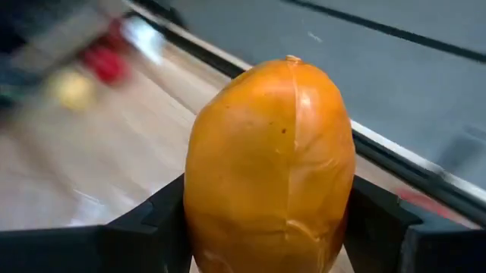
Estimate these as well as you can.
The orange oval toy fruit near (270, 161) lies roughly 0.043 m from the fingertips.
